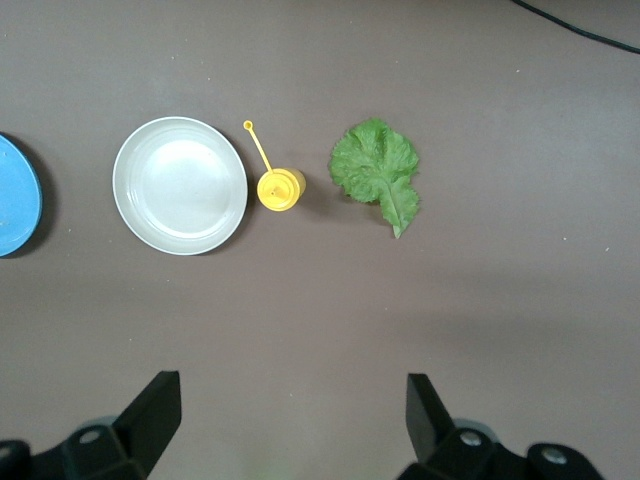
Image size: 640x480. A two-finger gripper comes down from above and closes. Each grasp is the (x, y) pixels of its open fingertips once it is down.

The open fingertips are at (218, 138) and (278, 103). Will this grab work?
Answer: No

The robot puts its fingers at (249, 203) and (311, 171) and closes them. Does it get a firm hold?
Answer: Yes

